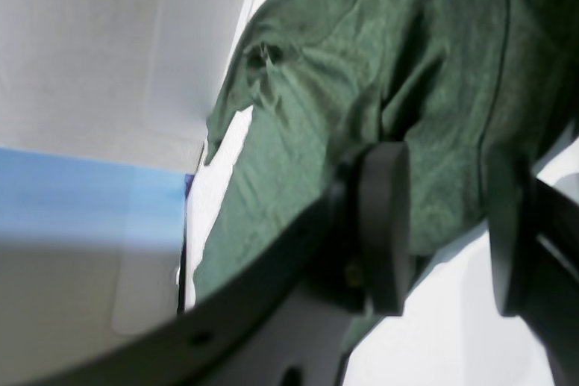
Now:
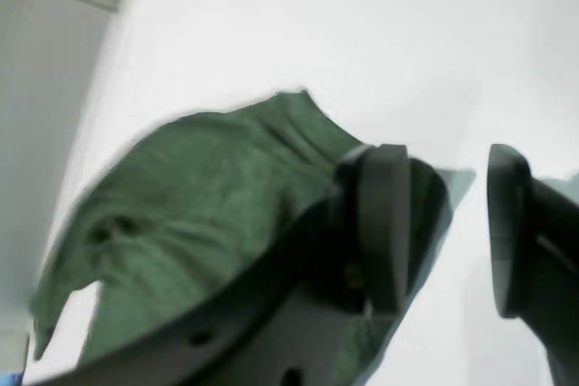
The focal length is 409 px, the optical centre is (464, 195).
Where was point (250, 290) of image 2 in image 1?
on the gripper
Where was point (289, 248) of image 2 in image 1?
on the gripper
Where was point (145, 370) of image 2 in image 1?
on the gripper
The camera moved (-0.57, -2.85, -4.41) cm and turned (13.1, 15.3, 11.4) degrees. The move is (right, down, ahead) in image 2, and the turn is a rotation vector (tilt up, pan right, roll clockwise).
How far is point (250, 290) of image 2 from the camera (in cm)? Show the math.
Same point in image 1: it moves with the camera, so can't triangulate
Estimated depth ≈ 6.8 cm
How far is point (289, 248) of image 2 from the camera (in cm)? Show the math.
Same point in image 1: it moves with the camera, so can't triangulate
Estimated depth ≈ 8.0 cm
